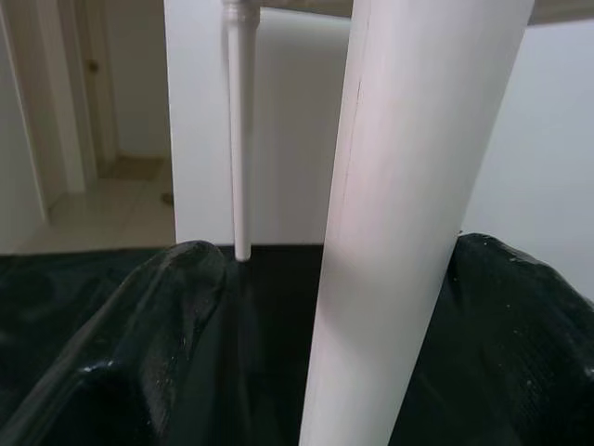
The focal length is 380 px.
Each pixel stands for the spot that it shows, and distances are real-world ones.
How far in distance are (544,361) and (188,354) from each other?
67 mm

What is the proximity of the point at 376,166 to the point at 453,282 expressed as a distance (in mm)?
38

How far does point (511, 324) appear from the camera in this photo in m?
0.072

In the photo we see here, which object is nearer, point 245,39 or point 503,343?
point 503,343

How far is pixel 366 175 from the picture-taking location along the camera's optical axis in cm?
8.4

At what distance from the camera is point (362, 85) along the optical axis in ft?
0.261

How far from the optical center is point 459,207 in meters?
0.089

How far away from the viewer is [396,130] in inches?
3.08

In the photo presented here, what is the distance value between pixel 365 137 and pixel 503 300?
0.044m

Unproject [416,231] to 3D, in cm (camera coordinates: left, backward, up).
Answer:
(-2.7, -8.6, -0.1)

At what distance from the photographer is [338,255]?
0.314 feet

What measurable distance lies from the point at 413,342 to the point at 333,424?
0.136ft

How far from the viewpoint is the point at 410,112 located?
77 millimetres

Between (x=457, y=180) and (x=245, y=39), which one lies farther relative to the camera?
(x=245, y=39)

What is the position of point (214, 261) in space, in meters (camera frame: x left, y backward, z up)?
(0.021, -0.093, -0.009)

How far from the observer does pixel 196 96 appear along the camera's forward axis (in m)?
0.553

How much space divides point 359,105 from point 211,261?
50mm

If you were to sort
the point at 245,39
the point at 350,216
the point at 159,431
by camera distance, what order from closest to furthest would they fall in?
1. the point at 159,431
2. the point at 350,216
3. the point at 245,39

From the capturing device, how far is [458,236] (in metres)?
0.097

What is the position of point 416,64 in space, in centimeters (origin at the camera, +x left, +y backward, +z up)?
(-2.3, -7.3, 3.2)

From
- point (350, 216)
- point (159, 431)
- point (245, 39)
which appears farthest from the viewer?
point (245, 39)

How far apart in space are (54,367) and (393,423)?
10.6cm

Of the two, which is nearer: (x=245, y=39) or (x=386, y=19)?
(x=386, y=19)
